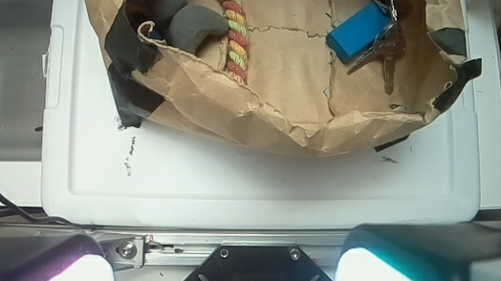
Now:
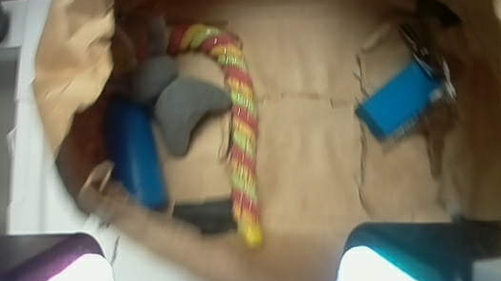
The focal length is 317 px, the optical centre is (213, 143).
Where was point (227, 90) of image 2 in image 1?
[225, 18]
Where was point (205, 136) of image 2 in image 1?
[207, 54]
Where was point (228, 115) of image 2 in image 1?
[225, 38]
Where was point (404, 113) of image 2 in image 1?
[363, 40]
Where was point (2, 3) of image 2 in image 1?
out of view
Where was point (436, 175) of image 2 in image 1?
[388, 90]
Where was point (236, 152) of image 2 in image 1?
[232, 65]
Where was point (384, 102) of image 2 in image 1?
[348, 31]
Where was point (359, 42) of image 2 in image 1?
out of view
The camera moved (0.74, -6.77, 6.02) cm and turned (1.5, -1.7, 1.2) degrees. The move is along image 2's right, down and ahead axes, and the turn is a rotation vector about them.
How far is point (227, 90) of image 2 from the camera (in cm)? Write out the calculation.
Same point in image 1: (225, 18)
Lens distortion: small
Without the rotation = (225, 18) rotated by (-1.5, 1.7, -1.2) degrees = (232, 27)
Disparity in y = 27 − 90 = -63 px
Pixels from centre = 27 − 143 = -116 px
Depth = (focal length × move down − pixels from centre × move ahead) / disparity = (317 × (-6.77) − (-116) × 6.02) / (-63) = (-2146.09 − (-698.32)) / (-63) = -1447.77 / (-63) = 23.0 cm
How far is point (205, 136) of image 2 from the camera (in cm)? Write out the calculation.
Same point in image 1: (207, 54)
Lens distortion: small
Without the rotation = (207, 54) rotated by (-1.5, 1.7, -1.2) degrees = (215, 63)
Disparity in y = 63 − 136 = -73 px
Pixels from centre = 63 − 143 = -80 px
Depth = (focal length × move down − pixels from centre × move ahead) / disparity = (317 × (-6.77) − (-80) × 6.02) / (-73) = (-2146.09 − (-481.6)) / (-73) = -1664.49 / (-73) = 22.8 cm
